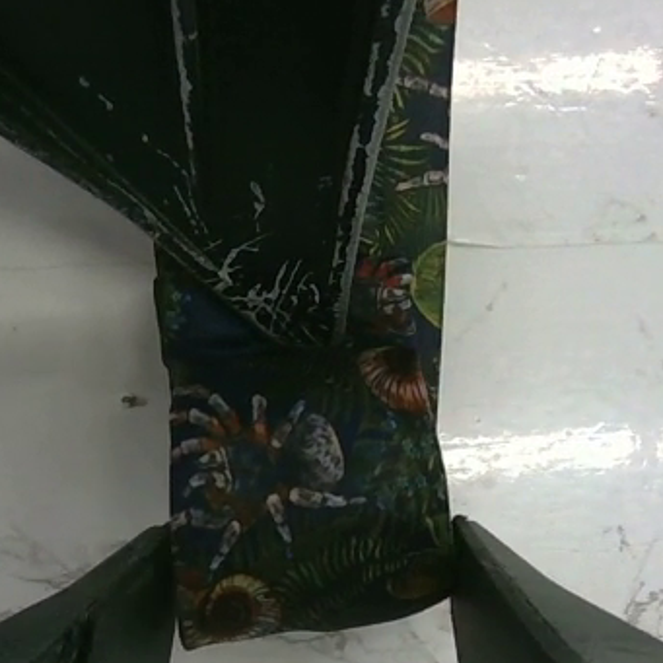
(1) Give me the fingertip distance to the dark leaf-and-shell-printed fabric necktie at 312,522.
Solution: 2.4 cm
